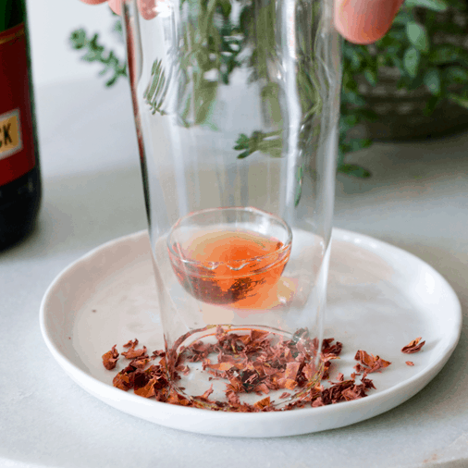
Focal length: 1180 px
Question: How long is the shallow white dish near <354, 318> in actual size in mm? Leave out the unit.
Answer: 127

